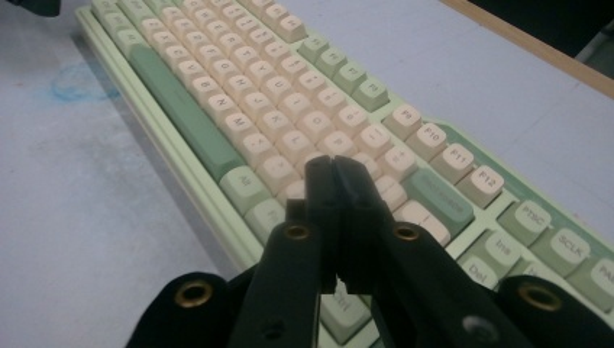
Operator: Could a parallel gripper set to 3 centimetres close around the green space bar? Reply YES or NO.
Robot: YES
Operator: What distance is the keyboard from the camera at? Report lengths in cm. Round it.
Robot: 19
